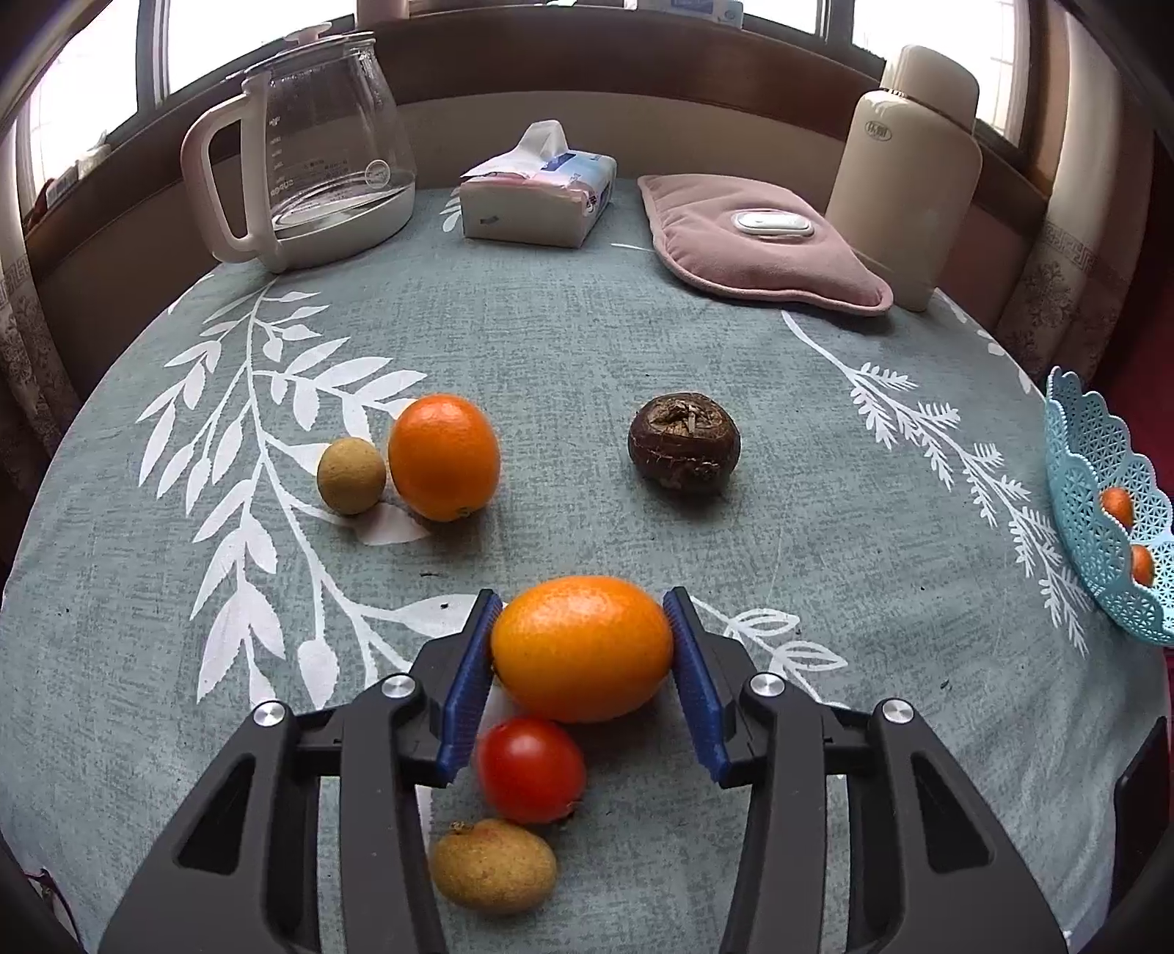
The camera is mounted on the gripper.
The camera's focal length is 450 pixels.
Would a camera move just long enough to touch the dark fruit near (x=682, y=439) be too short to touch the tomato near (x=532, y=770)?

No.

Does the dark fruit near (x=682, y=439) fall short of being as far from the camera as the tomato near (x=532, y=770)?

No.

